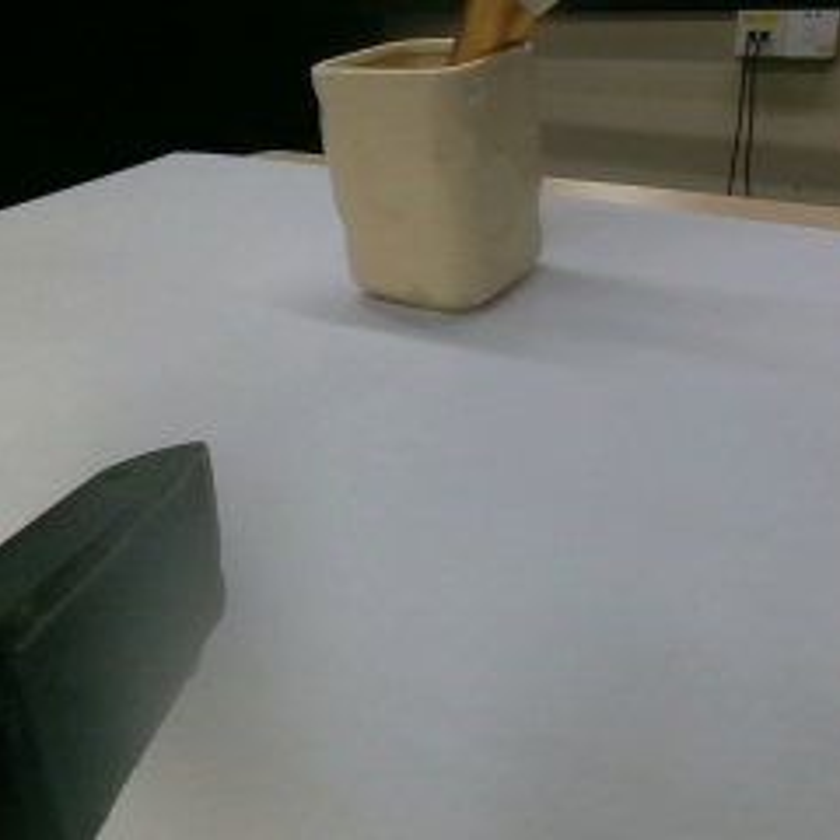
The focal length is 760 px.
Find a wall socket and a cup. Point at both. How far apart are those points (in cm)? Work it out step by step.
Wall socket: at (813, 40), depth ~ 130.1 cm
Cup: at (425, 120), depth ~ 30.7 cm
Offset across the image ~ 77.0 cm
Depth offset = 130.1 - 30.7 = 99.4 cm
Straight-line distance = sqrt(offset across the image**2 + depth offset**2) = sqrt(77.0**2 + 99.4**2) = 125.7 cm
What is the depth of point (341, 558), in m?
0.227
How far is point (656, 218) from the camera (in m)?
0.454
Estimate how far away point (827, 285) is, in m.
0.359
